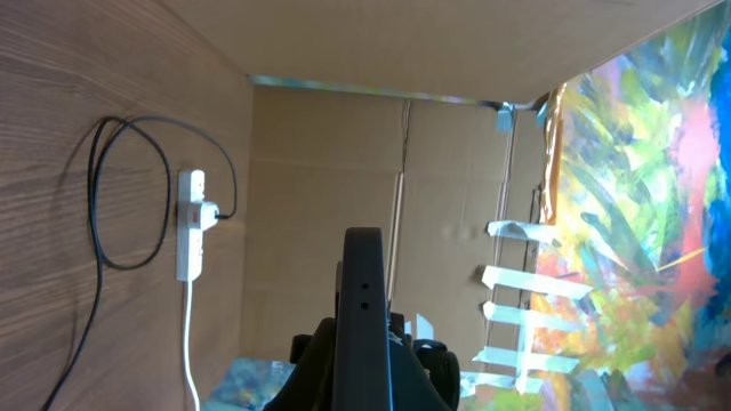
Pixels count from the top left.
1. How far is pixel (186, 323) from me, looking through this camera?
approximately 73.3 centimeters
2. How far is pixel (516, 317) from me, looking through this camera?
approximately 110.4 centimeters
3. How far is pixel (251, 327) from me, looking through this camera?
approximately 110.9 centimeters
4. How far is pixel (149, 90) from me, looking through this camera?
approximately 55.1 centimeters
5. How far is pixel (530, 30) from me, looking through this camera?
approximately 57.5 centimeters
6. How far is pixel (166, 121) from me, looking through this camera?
approximately 60.4 centimeters
